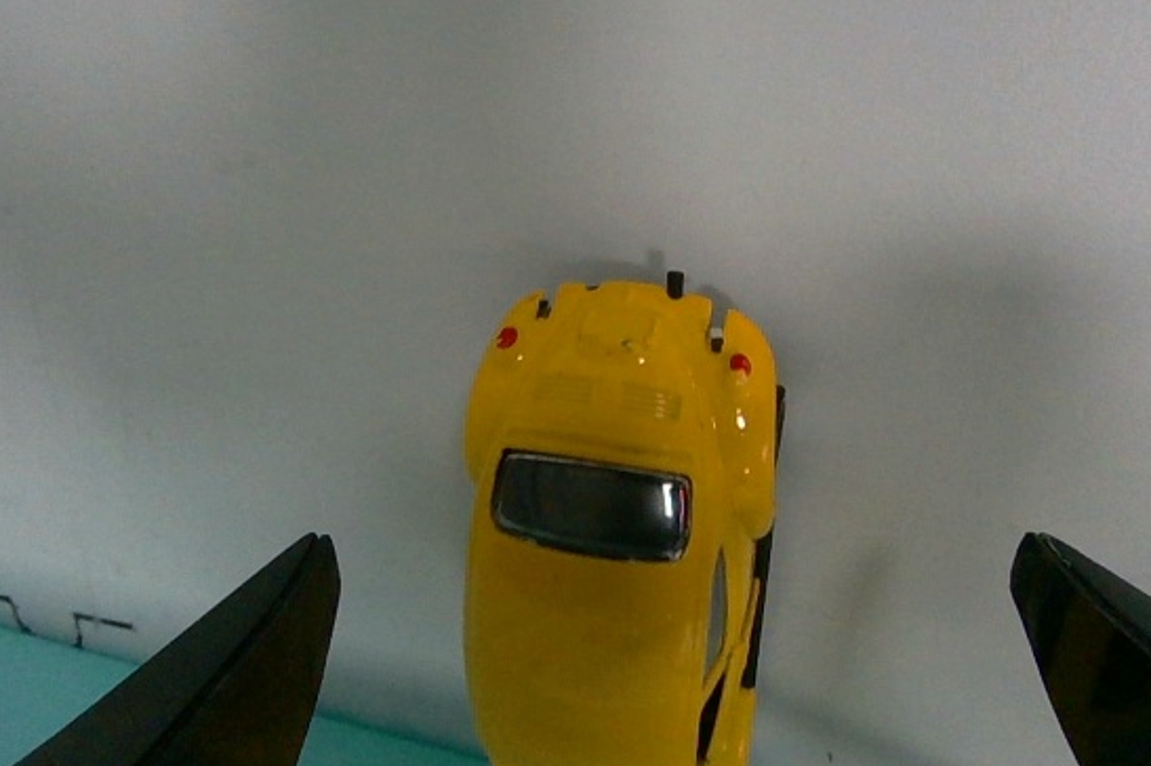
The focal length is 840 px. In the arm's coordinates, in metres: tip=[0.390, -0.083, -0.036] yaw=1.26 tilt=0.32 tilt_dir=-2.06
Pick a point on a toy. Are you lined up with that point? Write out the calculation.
Toy: pixel (617, 586)
Where the gripper would land: (659, 540)
Offset right in the image ~ -0.002 m
Offset up in the image ~ -0.001 m
Image right, in the arm's axes = (cos(yaw), sin(yaw)) = (cos(1.26), sin(1.26)) = (0.306, 0.952)
Image up, in the arm's axes = (-sin(yaw), cos(yaw)) = (-0.952, 0.306)
Move = offset right * image right + offset up * image up = -0.002 * (0.306, 0.952) + (-0.001) * (-0.952, 0.306) = (0.000, -0.002) m
New position = tip + move = (0.390, -0.083) + (0.000, -0.002) = (0.390, -0.085) m
Length of the move = sqrt(0.000**2 + (-0.002)**2) = 0.002 m
Lined up (within 0.02 m)? 0.002 < 0.02, so yes
